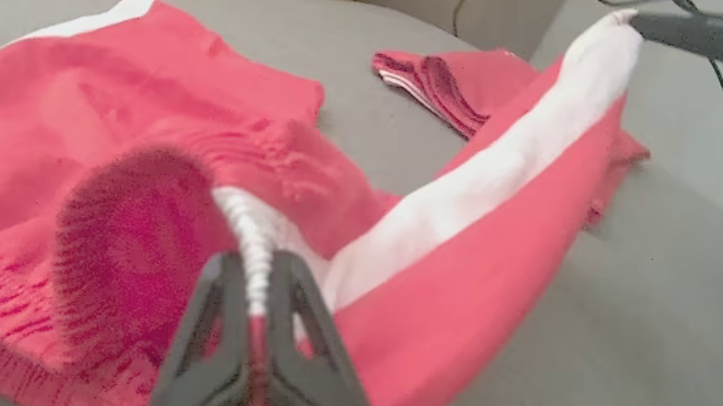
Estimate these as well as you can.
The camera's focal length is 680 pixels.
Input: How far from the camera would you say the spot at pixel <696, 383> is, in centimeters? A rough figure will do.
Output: 40 centimeters
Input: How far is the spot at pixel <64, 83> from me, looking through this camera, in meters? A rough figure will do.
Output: 0.28 meters
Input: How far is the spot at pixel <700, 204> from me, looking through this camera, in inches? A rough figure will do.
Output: 24 inches
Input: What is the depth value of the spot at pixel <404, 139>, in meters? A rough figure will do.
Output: 0.43 meters
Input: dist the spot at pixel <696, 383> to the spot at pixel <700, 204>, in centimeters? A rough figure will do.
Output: 26 centimeters
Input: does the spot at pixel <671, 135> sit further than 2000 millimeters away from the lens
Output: Nope
